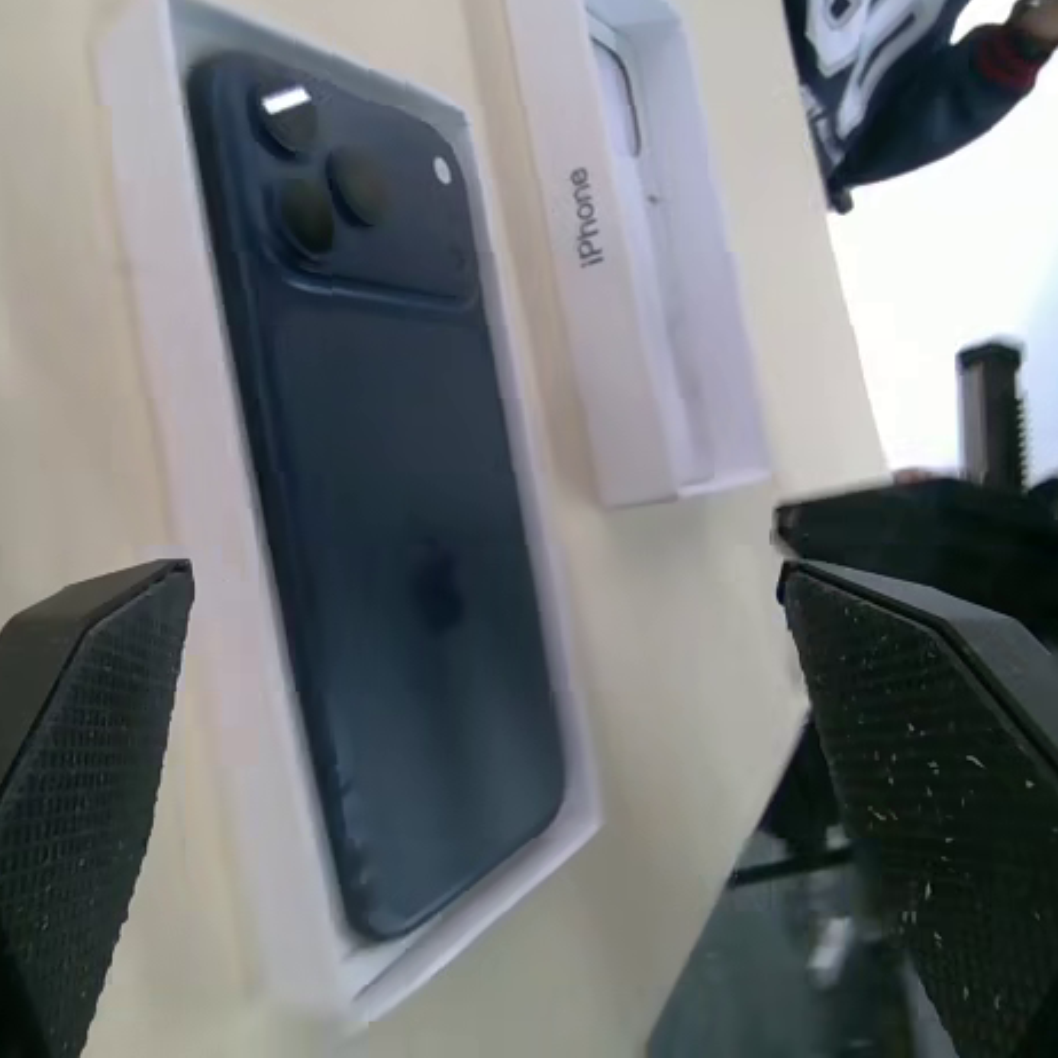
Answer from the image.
From one end to the other, the white box at (330, 976) is roughly 17.6cm.
The distance between the camera and the phone comes out to 16.7cm.
The range from the camera to the white box at (330, 976) is 14.6cm.
